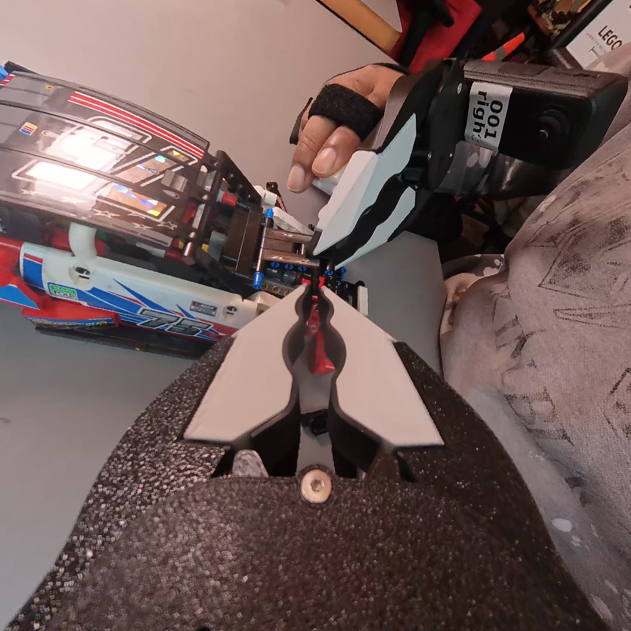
(1) which one closer to camera, the point at [585, 188] or the point at [474, 280]? Answer in a sentence.
Solution: The point at [585, 188] is nearer the lens.
(2) which one closer to camera, the point at [118, 180] or the point at [212, 417]? Answer in a sentence.
Solution: The point at [212, 417] is nearer the lens.
(3) which one closer to camera, the point at [207, 445] or the point at [467, 353]? Answer in a sentence.
Solution: The point at [207, 445] is nearer the lens.
(4) distance from camera to the point at [610, 537], in cm? Tell me briefly.
Solution: 16.6 cm.
